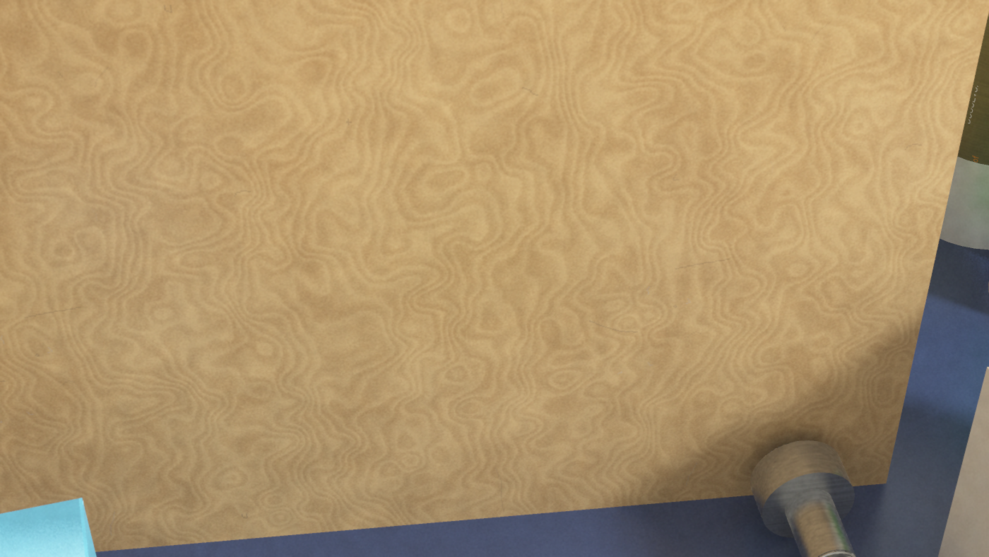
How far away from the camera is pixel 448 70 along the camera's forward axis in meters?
0.429

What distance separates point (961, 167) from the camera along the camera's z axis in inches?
24.77

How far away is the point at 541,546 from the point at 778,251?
0.127 metres

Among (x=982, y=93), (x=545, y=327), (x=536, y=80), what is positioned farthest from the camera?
(x=982, y=93)

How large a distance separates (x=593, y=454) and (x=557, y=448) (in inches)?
0.49

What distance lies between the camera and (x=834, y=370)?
0.516 meters

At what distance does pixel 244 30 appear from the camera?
0.415 meters

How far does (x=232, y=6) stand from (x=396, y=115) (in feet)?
0.175

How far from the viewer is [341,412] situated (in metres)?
0.504

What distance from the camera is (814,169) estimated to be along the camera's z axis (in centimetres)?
46.4

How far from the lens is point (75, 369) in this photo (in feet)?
1.579

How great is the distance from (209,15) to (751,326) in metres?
0.191

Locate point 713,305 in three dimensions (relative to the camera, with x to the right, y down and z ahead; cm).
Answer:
(6.5, 0.8, 49.3)

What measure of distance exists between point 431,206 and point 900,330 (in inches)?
6.12

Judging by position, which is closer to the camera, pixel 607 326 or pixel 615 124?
pixel 615 124

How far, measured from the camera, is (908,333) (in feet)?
1.671

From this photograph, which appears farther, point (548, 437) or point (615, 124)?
point (548, 437)

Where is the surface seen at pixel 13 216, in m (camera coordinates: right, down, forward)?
(-0.129, -0.017, 0.444)

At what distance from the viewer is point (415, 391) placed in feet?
1.647

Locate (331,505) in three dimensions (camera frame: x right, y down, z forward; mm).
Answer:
(-52, 73, 530)

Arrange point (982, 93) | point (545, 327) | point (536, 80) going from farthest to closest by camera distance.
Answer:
1. point (982, 93)
2. point (545, 327)
3. point (536, 80)

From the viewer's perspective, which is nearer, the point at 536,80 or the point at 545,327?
the point at 536,80

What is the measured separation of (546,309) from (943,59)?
0.435 ft
